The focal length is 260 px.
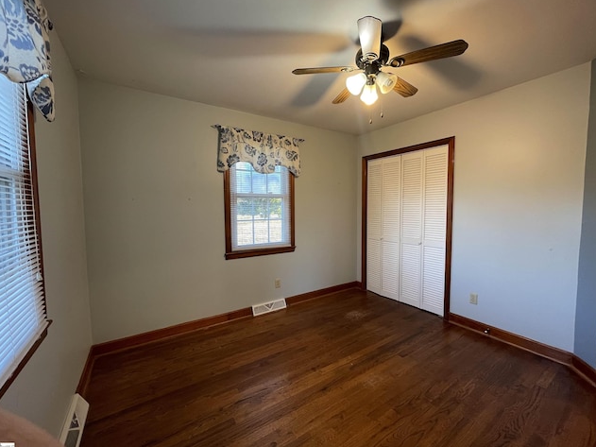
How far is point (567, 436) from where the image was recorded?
1477 mm

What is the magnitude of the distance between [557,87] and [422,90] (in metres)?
1.01

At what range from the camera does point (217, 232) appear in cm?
287

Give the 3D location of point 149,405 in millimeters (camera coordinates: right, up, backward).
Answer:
(-983, -1209, -1724)

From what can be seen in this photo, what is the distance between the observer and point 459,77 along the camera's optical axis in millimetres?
2191

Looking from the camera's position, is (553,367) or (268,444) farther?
(553,367)

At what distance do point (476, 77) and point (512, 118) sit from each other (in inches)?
22.3

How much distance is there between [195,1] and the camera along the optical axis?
4.51 ft

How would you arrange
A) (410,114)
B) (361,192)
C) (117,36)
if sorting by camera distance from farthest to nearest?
(361,192) → (410,114) → (117,36)

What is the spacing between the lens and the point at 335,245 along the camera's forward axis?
385 centimetres

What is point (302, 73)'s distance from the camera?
1.62m

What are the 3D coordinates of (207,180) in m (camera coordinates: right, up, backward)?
(-0.97, 0.46, -2.77)

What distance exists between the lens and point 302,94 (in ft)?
8.15

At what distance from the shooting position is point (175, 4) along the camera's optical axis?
4.56 feet

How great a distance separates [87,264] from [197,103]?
1.83 meters

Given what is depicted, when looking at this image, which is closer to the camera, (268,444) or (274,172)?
(268,444)

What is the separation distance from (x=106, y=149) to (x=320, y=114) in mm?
2200

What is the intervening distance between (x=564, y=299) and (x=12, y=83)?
378cm

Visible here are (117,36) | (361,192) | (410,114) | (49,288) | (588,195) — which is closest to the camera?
(49,288)

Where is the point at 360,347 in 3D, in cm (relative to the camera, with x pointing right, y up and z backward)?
(58, -115, -241)

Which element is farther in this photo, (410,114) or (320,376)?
(410,114)

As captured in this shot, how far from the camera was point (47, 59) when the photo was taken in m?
1.16

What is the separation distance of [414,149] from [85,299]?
3.72m
